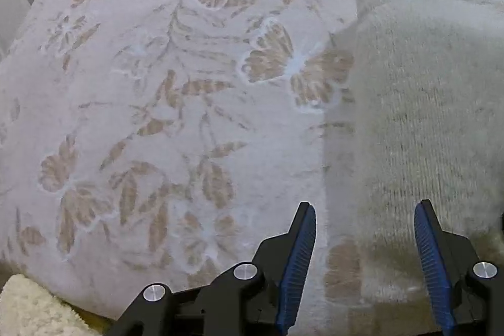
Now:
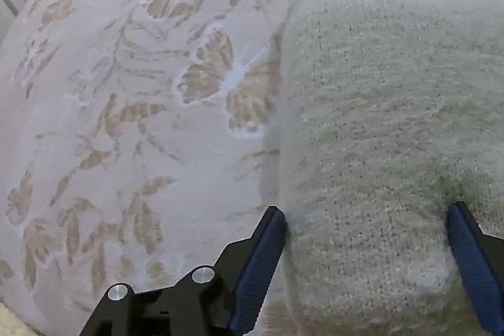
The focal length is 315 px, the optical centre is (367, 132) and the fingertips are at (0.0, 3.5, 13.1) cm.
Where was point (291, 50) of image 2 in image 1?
[368, 50]
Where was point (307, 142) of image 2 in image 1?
[384, 120]
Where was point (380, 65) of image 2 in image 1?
[437, 72]
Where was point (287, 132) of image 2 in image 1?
[368, 112]
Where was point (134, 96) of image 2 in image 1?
[195, 73]
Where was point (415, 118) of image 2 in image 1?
[463, 116]
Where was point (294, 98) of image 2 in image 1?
[374, 88]
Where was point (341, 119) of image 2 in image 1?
[409, 107]
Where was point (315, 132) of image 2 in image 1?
[391, 114]
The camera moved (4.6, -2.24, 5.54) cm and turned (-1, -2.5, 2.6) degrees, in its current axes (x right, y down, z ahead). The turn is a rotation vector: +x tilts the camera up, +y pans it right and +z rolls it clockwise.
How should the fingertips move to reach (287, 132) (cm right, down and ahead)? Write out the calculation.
Match in image 1: (368, 112)
Lens distortion: small
With the camera's turn undone = (368, 112) rotated by (1, 2.5, -2.6) degrees = (381, 106)
Disparity in x = 381 − 287 = 94 px
Pixels from centre = 381 − 367 = 14 px
Depth = (focal length × move right − pixels from centre × move ahead) ÷ disparity = (315 × 4.6 − 14 × 5.54) ÷ 94 = (1449 − 77.56) ÷ 94 = 1371.44 ÷ 94 = 14.6 cm
Right of the camera = (x − centre x) × depth ÷ focal length = (287 − 367) × 14.6 ÷ 315 = -3.7 cm
Down from the camera = (y − centre y) × depth ÷ focal length = (132 − 132) × 14.6 ÷ 315 = 0.0 cm
Offset = (right, down, depth) − fingertips = (-3.7, 0.0, 14.6) − (0.0, 3.5, 13.1) = (-3.7, -3.5, 1.5) cm
Between the fingers? no
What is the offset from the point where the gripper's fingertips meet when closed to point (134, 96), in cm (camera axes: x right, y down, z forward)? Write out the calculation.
Match in image 1: (195, 73)
Lens distortion: too large to triangulate
Estimated depth ≈ 21.4 cm
Right of the camera ≈ -19.9 cm
Down from the camera ≈ -3.1 cm
Offset = (right, down, depth) − fingertips = (-19.9, -3.1, 21.4) − (0.0, 3.5, 13.1) = (-19.9, -6.6, 8.3) cm
Between the fingers? no
